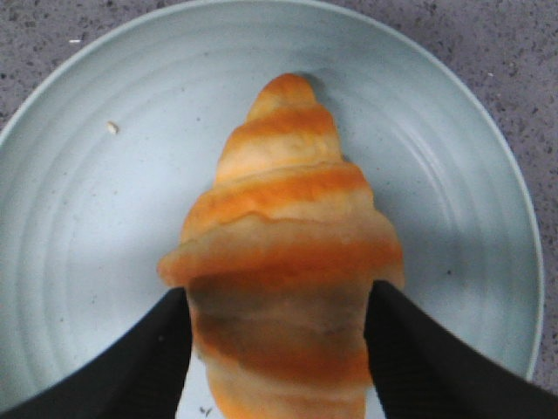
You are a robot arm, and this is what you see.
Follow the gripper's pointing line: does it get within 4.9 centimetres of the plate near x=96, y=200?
No
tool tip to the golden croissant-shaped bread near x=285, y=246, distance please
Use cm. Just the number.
2.0
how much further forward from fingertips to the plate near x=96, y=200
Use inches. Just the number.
2.0
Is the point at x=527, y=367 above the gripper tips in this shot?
No
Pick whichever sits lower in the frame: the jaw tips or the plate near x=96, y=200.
The jaw tips
